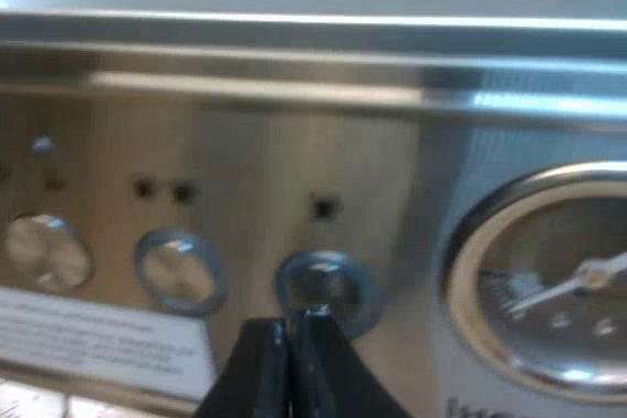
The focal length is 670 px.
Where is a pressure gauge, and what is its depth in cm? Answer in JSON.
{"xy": [561, 275], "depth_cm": 11.0}
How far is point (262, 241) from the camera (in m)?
0.123
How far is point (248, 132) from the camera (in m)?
0.111
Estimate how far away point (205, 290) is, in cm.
13.5
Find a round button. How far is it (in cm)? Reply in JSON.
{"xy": [326, 292], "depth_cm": 12.5}
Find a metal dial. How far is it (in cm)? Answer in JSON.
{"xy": [46, 250], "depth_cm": 14.3}
